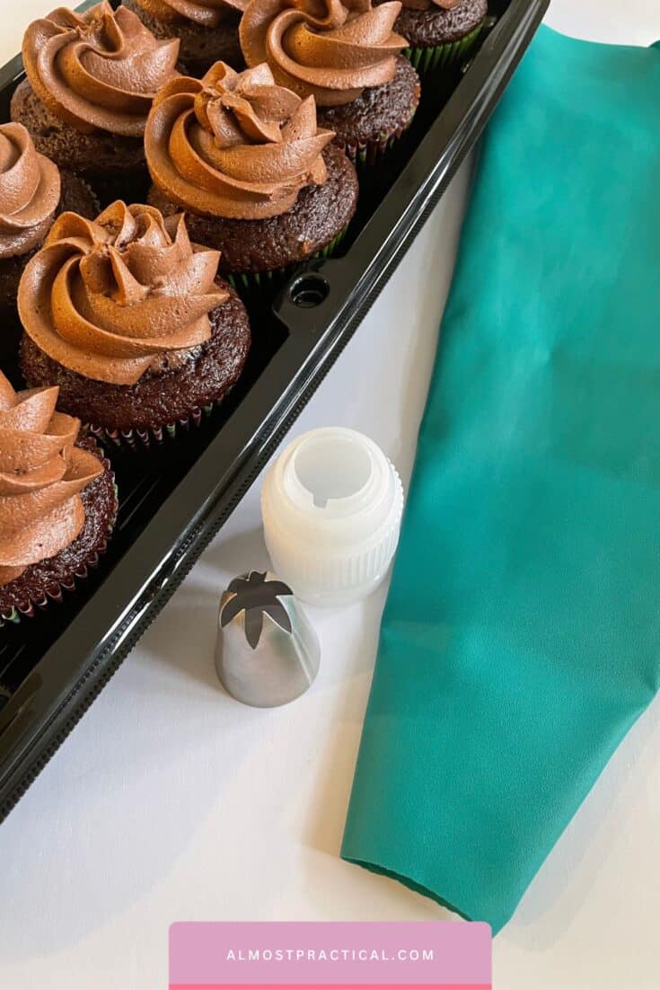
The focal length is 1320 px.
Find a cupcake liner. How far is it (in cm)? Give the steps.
Pixel: (154, 434)
Opposite edges: (100, 442), (230, 391)
Span in the image = sqrt((230 - 100)^2 + (442 - 391)^2) = 140 px
Actual span: about 4.3 cm
Distance from the camera = focal length * actual span / span in the image = 1320 * 4.3 / 140 = 40.5 cm
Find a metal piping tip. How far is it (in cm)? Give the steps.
Pixel: (264, 641)
Opposite edges: (251, 570), (276, 705)
Span in the image = sqrt((276 - 251)^2 + (705 - 570)^2) = 137 px
Actual span: about 3.9 cm
Distance from the camera = focal length * actual span / span in the image = 1320 * 3.9 / 137 = 37.6 cm
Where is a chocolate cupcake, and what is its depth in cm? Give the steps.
Pixel: (129, 322)
Opposite edges: (52, 228), (201, 414)
Span in the image = sqrt((201 - 52)^2 + (414 - 228)^2) = 238 px
Actual span: about 7.0 cm
Distance from the camera = focal length * actual span / span in the image = 1320 * 7.0 / 238 = 38.8 cm
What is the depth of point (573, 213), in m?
0.492
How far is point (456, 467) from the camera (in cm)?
42.9
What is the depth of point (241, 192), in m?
0.412
